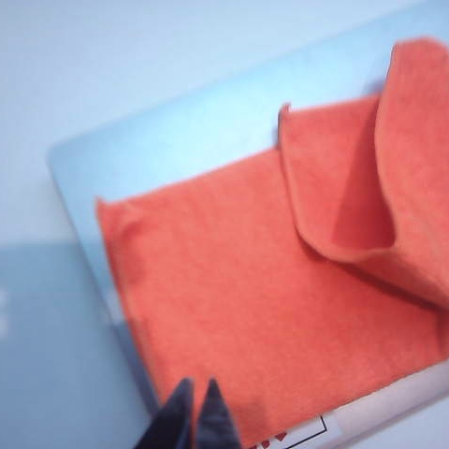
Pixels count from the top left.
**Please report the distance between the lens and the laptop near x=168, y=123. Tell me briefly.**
Maybe 26.7 centimeters.

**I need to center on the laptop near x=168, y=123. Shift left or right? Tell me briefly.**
I'm going with left.

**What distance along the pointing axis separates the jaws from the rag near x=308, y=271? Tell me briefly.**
About 14.1 centimeters.

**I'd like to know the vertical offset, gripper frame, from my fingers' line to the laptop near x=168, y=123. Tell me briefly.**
The laptop near x=168, y=123 is 0.6 centimeters up.

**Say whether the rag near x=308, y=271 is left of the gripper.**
nope

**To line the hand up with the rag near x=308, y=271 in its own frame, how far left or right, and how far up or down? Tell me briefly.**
Move 4.7 centimeters right and 6.5 centimeters down.

